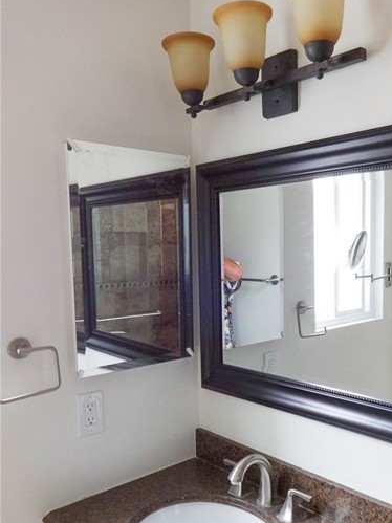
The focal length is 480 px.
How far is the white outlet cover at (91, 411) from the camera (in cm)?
134.9
